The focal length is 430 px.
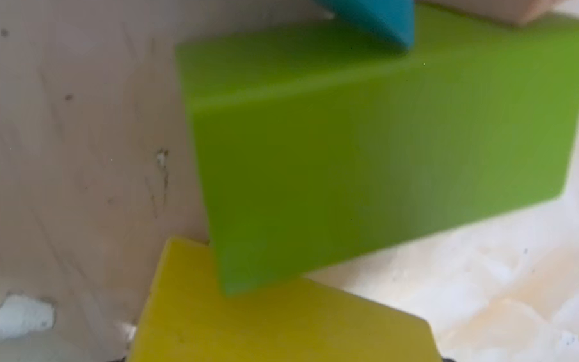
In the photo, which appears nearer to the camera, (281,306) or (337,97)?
(337,97)

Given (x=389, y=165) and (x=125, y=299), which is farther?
(x=125, y=299)

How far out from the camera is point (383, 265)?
0.374 ft

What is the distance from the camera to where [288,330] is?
79mm

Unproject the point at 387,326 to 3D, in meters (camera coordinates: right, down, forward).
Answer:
(0.020, 0.027, 0.091)

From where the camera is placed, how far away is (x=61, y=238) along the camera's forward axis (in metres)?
0.082

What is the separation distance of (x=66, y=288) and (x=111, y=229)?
0.016m

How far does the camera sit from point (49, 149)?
0.242 feet

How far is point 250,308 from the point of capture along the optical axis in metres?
0.079

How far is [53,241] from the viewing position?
0.082m

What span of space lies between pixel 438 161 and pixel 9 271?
0.265ft

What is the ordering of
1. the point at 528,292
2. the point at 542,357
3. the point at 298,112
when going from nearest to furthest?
the point at 298,112, the point at 528,292, the point at 542,357

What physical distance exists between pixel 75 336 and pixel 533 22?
103mm

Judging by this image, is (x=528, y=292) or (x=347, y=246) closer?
(x=347, y=246)

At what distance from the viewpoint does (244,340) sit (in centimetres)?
7.4

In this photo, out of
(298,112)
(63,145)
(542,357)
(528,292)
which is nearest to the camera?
(298,112)

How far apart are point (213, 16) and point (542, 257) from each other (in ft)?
0.387

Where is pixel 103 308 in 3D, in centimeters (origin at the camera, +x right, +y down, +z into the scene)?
(-4.0, 2.5, 9.3)

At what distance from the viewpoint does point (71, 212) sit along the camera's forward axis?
0.081 meters

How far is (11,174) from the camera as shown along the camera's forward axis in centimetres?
7.4

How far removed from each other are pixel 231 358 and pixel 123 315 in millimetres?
36

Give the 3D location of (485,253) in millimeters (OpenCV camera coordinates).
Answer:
(55, 18, 125)
